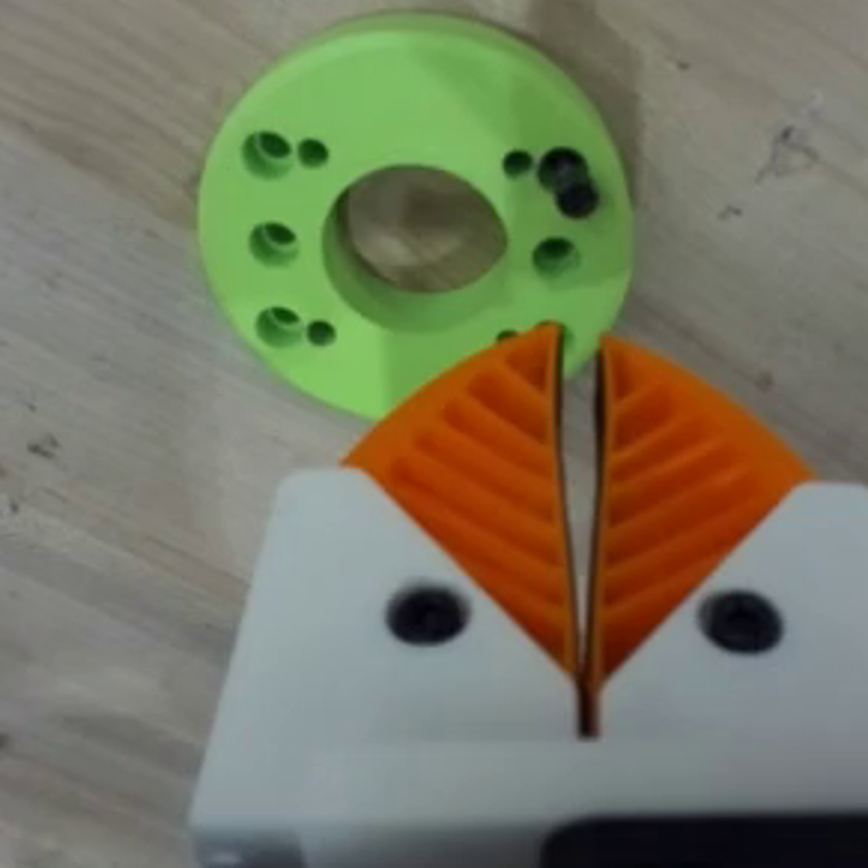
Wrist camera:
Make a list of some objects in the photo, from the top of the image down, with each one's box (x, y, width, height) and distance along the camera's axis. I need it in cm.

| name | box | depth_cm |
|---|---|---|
| green round plastic flange | [200, 15, 432, 403] | 20.8 |
| black screw | [388, 585, 80, 62] | 11.0 |
| black screw | [698, 591, 86, 62] | 10.4 |

